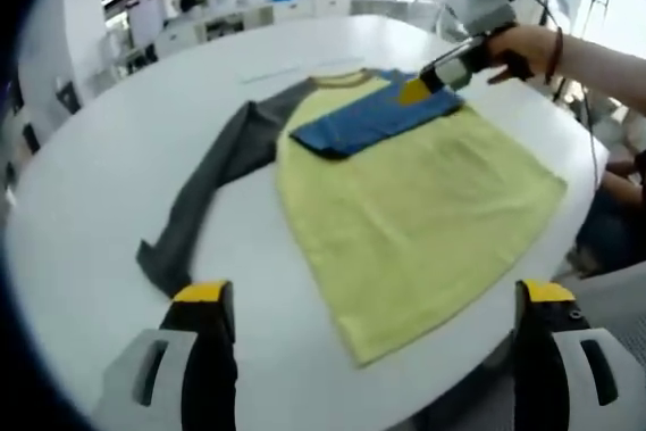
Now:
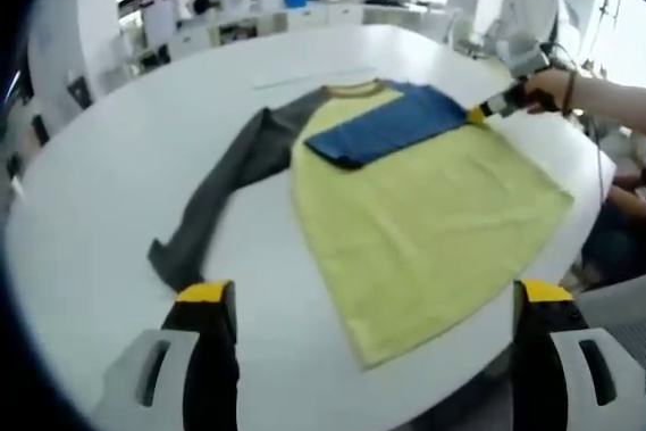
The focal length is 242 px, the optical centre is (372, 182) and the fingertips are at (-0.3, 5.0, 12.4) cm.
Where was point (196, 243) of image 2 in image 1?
[183, 243]
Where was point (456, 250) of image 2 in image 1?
[448, 241]
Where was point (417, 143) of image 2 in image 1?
[405, 132]
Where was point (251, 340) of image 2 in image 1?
[247, 339]
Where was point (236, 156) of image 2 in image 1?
[221, 152]
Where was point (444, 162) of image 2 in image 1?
[433, 150]
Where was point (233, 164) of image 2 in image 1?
[218, 160]
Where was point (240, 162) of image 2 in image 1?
[225, 157]
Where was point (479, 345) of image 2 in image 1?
[476, 337]
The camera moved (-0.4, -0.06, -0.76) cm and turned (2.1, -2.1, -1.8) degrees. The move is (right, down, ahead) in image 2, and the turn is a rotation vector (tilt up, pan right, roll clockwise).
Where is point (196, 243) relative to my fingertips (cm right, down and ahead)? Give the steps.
In image 1: (183, 243)
Lens distortion: too large to triangulate
Estimated depth ≈ 19.0 cm
Right of the camera ≈ -17.8 cm
Down from the camera ≈ 6.2 cm
From the fingertips = (right, down, depth) - fingertips = (-17.8, 6.2, 19.0) - (-0.3, 5.0, 12.4) = (-17.5, 1.2, 6.6) cm
Between the fingers? no
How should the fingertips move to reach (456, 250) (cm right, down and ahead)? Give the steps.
In image 1: (448, 241)
Lens distortion: small
Without the rotation = (448, 241) rotated by (-2.1, 2.1, 1.8) degrees = (457, 254)
Parallax in y = 254 - 250 = 4 px, too small to triangulate
Estimated depth ≈ 22.3 cm
Right of the camera ≈ 8.3 cm
Down from the camera ≈ 6.8 cm
From the fingertips = (right, down, depth) - fingertips = (8.3, 6.8, 22.3) - (-0.3, 5.0, 12.4) = (8.6, 1.8, 9.9) cm
Between the fingers? no
